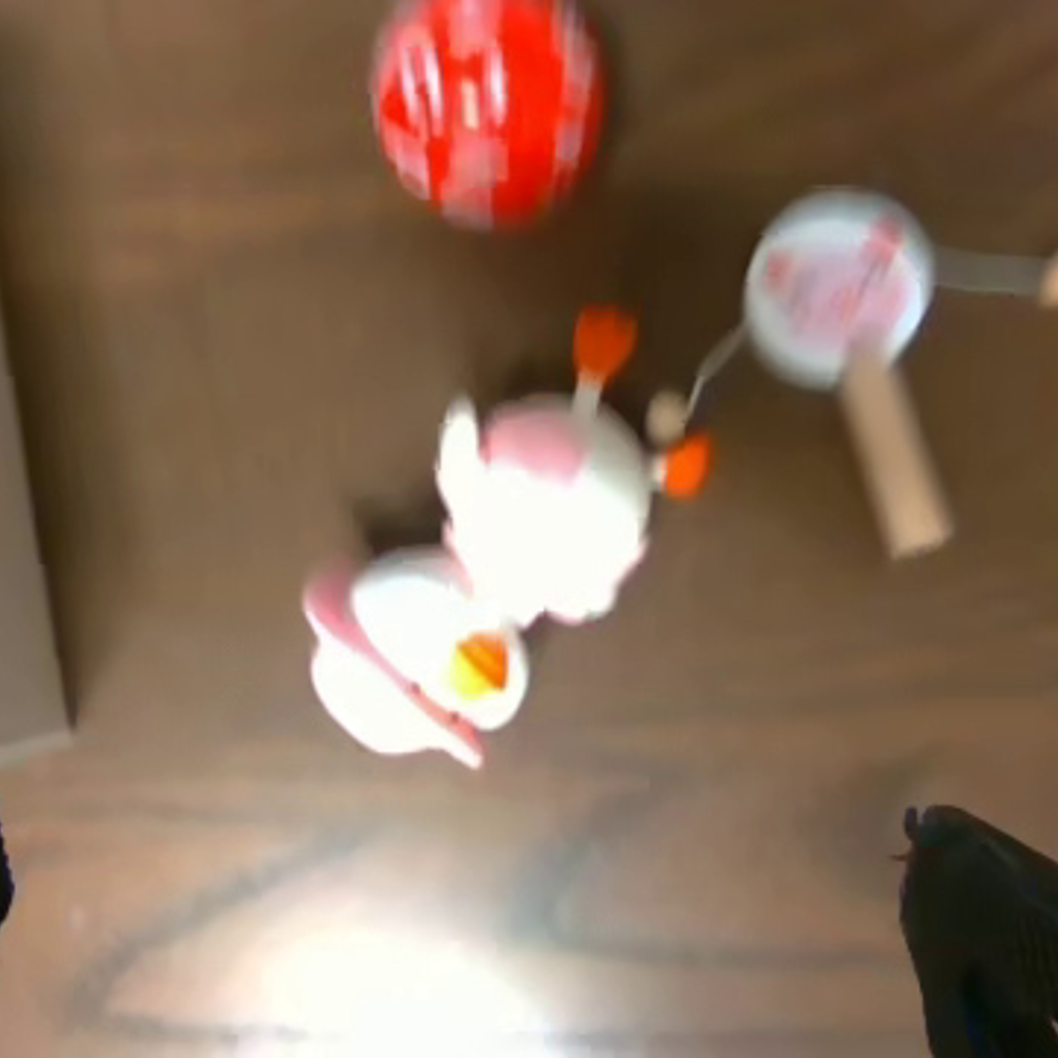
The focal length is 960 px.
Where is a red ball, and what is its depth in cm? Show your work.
Pixel: (489, 107)
Edges: (374, 114), (603, 114)
Span in the image = 603 − 374 = 229 px
True span ≈ 6.0 cm
Depth = focal length × true span ÷ span in the image = 960 × 6.0 ÷ 229 = 25.2 cm
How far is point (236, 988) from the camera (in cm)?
28.2
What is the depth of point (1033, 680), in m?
0.27
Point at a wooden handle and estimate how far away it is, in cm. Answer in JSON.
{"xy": [894, 456], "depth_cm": 26.1}
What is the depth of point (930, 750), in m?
0.27
